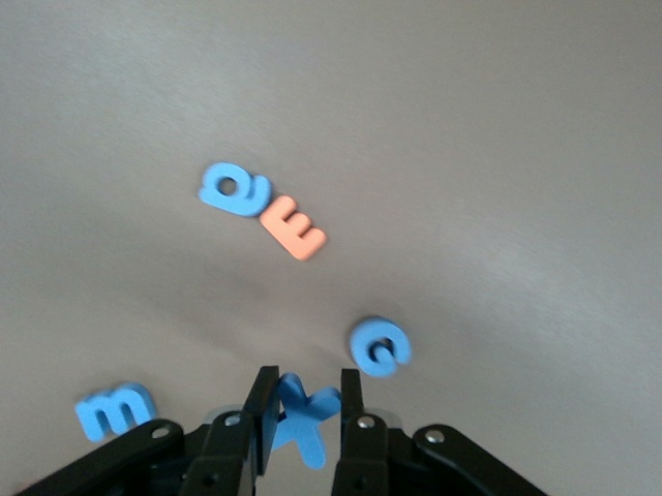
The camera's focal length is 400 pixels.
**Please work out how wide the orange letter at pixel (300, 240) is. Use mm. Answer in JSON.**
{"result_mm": 20}

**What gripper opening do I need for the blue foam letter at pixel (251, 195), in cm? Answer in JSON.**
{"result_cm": 2.2}

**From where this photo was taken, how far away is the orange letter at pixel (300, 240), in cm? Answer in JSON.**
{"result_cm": 21.2}

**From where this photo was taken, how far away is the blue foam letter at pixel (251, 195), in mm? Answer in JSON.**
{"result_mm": 208}

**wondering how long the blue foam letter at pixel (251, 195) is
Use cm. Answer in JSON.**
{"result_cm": 3.6}

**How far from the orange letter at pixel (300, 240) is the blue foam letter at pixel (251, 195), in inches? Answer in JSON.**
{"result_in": 1.3}

